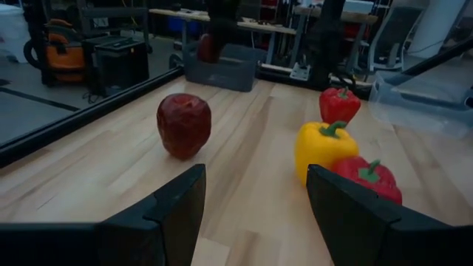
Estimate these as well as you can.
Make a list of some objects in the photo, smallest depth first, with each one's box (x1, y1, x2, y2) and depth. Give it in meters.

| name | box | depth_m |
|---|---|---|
| red bell pepper | [332, 157, 402, 205] | 0.233 |
| wooden workbench | [0, 78, 473, 266] | 0.270 |
| yellow bell pepper | [294, 121, 359, 186] | 0.274 |
| red apple | [157, 93, 211, 160] | 0.294 |
| red bell pepper | [319, 88, 361, 124] | 0.429 |
| clear plastic bin | [369, 72, 473, 138] | 0.485 |
| clear plastic bin | [183, 42, 266, 92] | 0.558 |
| black plastic box | [95, 38, 149, 96] | 2.128 |
| orange vacuum cleaner | [24, 18, 86, 83] | 2.306 |
| office chair | [355, 7, 423, 74] | 2.470 |

